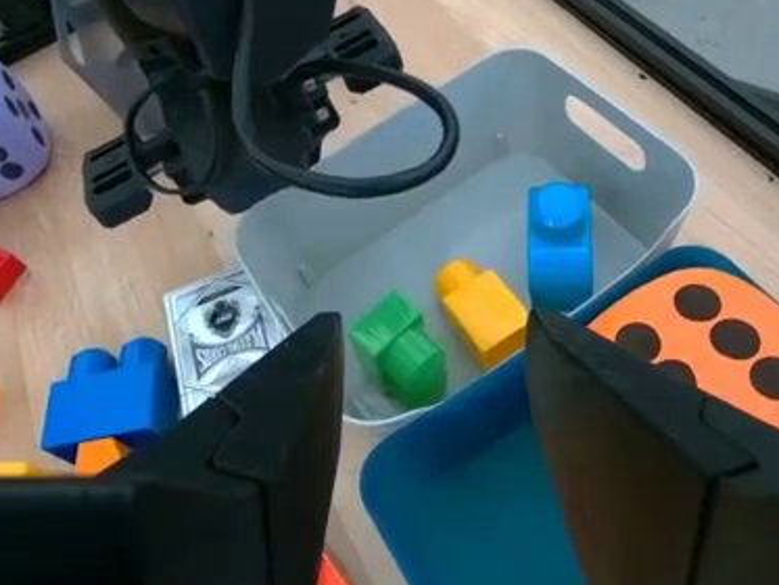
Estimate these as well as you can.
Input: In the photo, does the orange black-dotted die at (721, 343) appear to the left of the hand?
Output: nope
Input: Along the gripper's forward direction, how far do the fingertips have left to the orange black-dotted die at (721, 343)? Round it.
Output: about 13 centimetres
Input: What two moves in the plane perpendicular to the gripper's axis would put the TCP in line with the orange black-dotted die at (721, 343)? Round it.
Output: right 12 centimetres and down 8 centimetres
